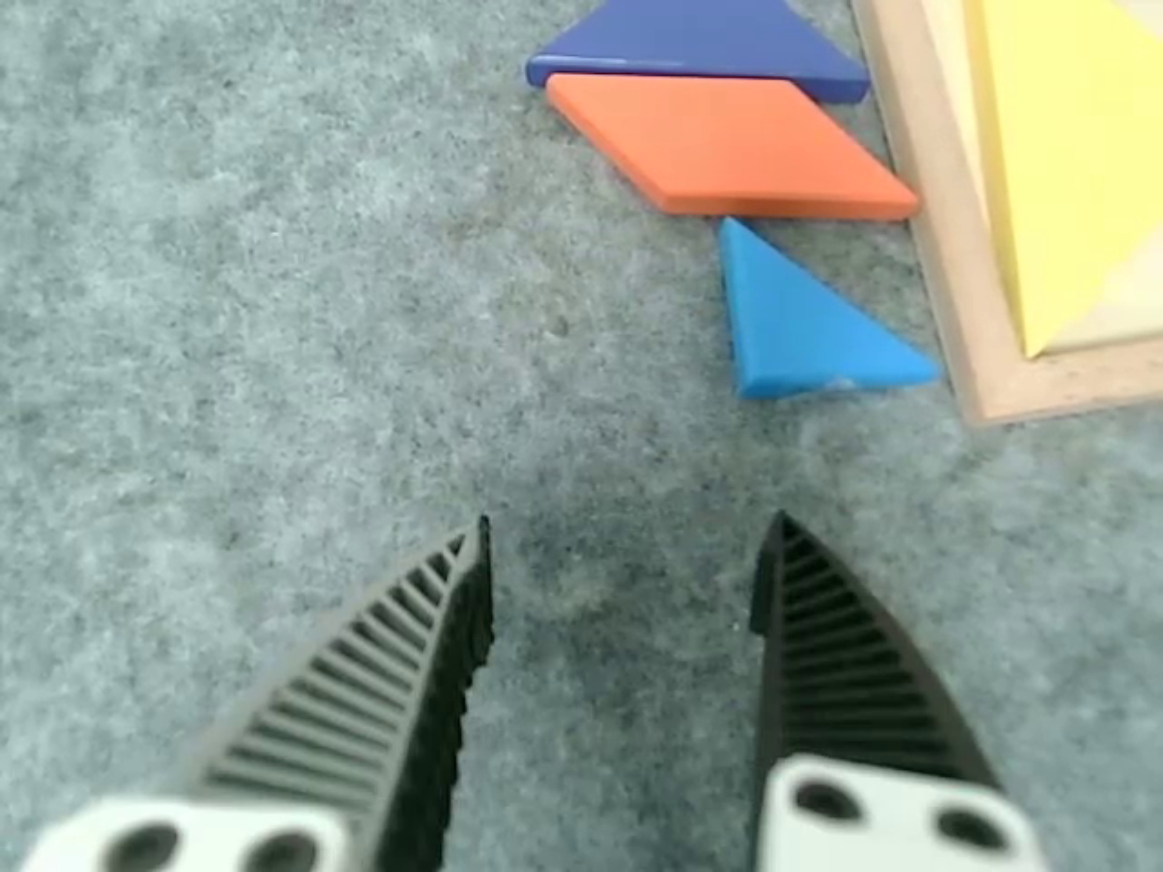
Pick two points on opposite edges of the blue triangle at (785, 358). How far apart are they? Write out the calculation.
True span ~ 2.4 cm
Edges: (758, 397), (835, 290)
Span in pixels = sqrt((835 - 758)**2 + (397 - 290)**2) = 132 px
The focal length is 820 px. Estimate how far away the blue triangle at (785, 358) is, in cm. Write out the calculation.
Distance = focal length * true span / span in pixels = 820 * 2.4 / 132 = 14.9 cm
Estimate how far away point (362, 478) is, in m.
0.152
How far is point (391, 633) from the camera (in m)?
0.105
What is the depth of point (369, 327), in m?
0.159
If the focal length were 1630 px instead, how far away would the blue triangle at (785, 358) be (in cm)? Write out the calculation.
Distance = focal length * true span / span in pixels = 1630 * 2.4 / 132 = 29.6 cm
